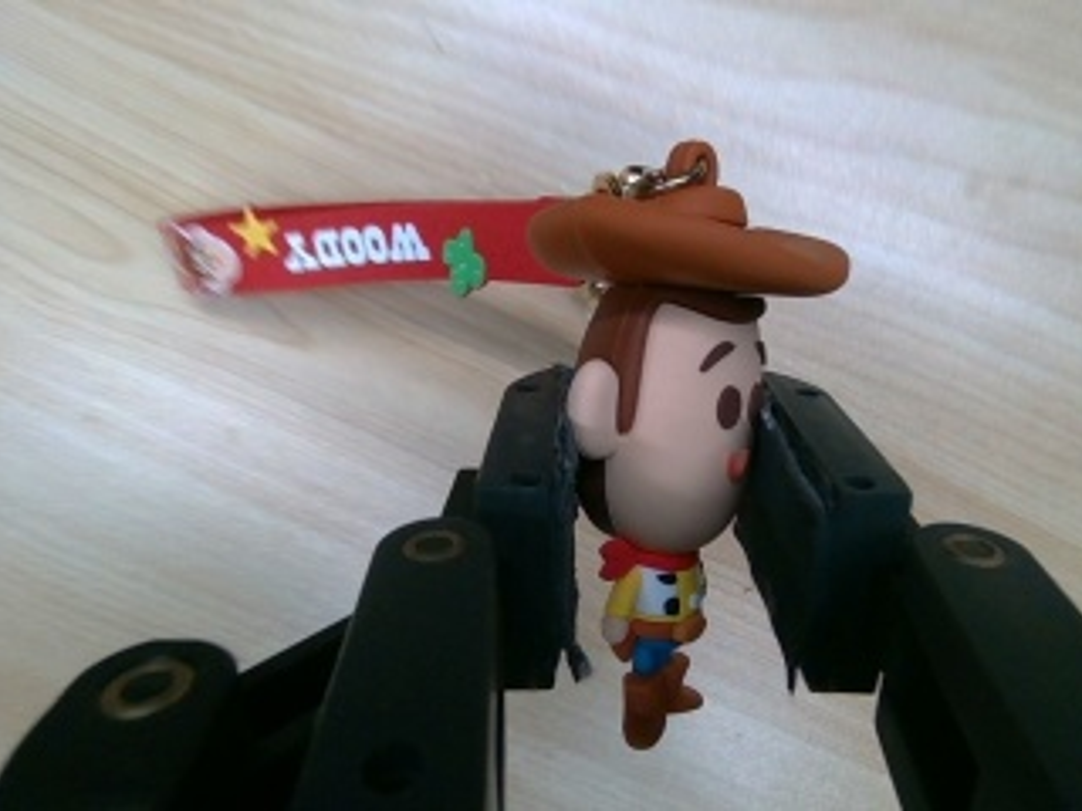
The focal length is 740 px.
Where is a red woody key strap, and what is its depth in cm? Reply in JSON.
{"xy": [349, 244], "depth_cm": 16.4}
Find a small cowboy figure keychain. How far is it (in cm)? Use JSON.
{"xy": [654, 238], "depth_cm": 8.7}
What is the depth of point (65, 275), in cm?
17.8
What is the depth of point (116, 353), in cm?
17.9
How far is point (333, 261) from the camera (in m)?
0.165
